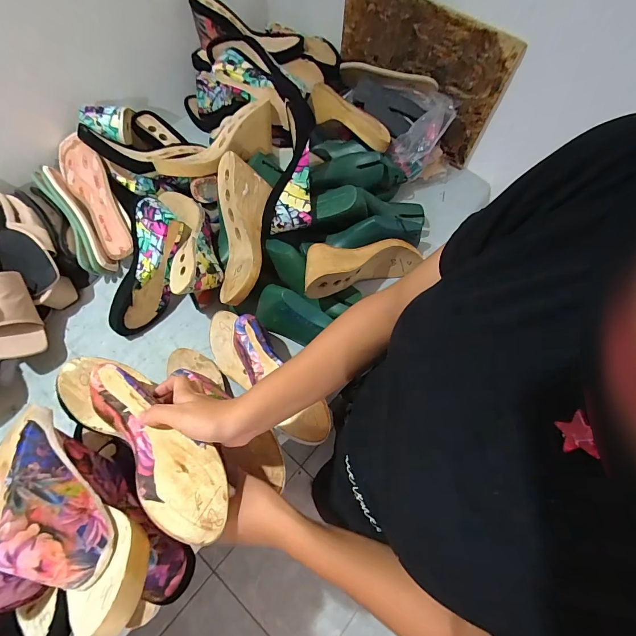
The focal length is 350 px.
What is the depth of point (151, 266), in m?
0.561
